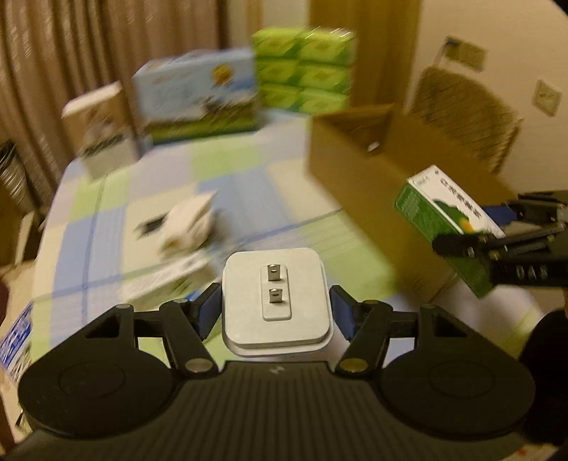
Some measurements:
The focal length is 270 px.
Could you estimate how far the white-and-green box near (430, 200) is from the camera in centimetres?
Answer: Around 18.8 centimetres.
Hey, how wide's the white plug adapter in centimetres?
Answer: Around 5.5 centimetres.
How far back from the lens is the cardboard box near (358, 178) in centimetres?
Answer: Around 37.7 centimetres.
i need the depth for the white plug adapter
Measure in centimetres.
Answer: Around 13.0 centimetres.
